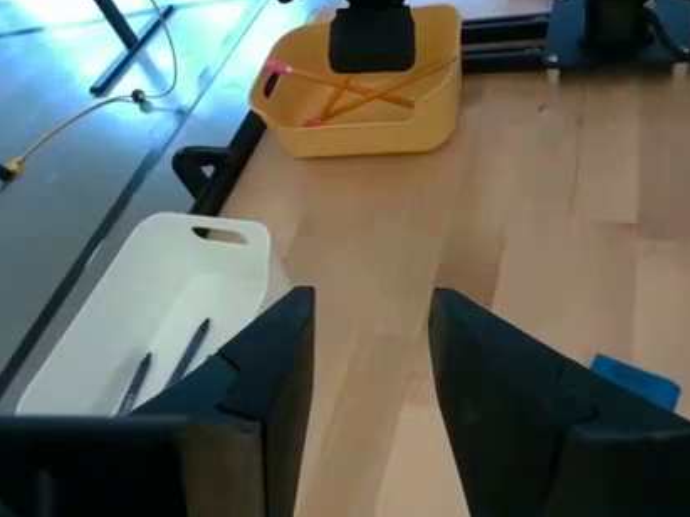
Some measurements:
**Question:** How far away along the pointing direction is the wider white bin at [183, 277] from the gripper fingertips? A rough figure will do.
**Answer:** Around 0.36 metres to go.

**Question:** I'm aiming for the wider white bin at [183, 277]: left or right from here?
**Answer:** Pretty sure it's left.

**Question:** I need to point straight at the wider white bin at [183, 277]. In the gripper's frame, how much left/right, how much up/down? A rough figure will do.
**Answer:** Move the gripper 0.14 metres to the left and 0.17 metres down.

